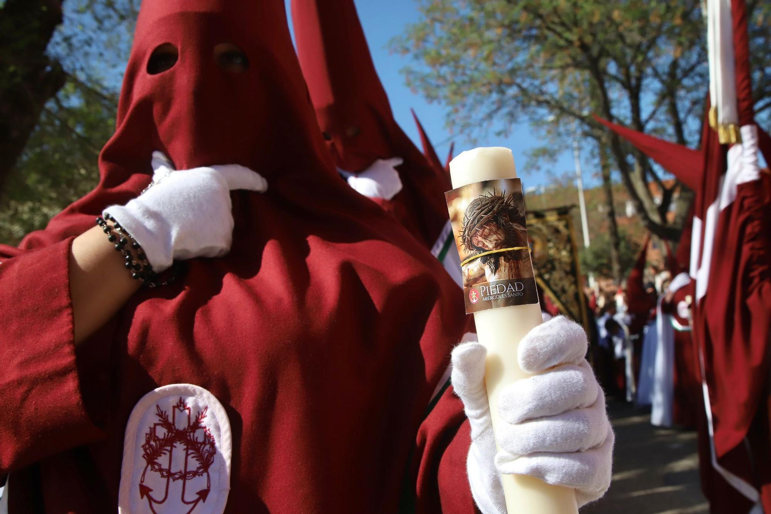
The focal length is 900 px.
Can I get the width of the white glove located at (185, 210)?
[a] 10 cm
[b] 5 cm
[a] 10 cm

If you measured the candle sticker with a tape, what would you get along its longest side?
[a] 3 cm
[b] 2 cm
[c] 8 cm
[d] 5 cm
[c] 8 cm

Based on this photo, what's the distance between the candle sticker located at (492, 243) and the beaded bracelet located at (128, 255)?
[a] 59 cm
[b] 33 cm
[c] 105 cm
[b] 33 cm

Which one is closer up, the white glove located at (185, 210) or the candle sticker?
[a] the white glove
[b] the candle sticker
[b] the candle sticker

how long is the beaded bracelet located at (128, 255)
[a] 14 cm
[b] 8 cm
[b] 8 cm

